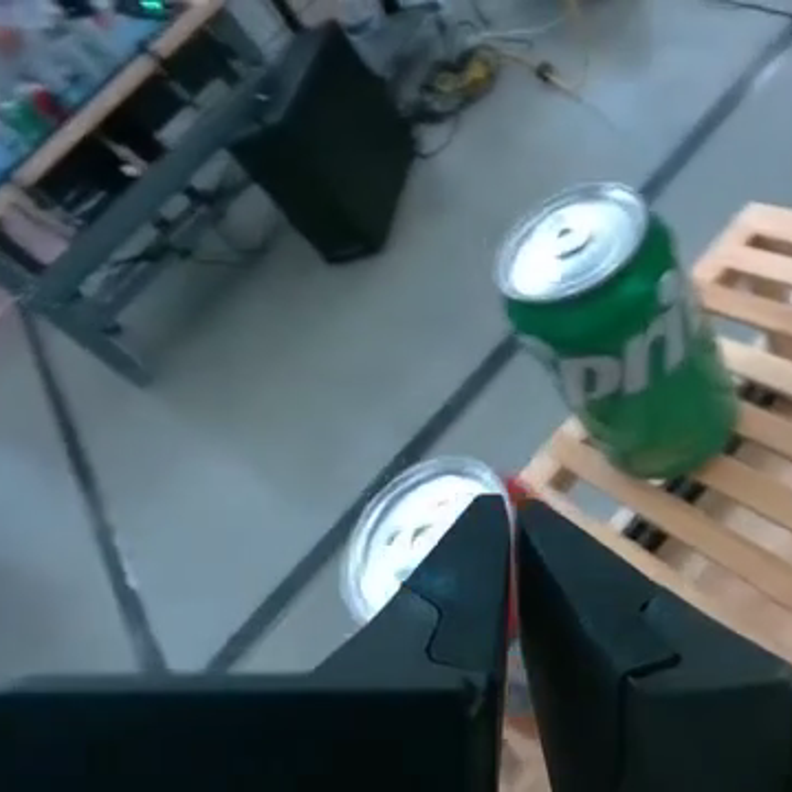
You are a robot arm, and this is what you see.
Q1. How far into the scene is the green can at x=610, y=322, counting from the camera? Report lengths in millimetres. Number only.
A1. 235

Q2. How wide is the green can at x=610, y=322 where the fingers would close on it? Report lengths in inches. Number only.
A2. 2.2

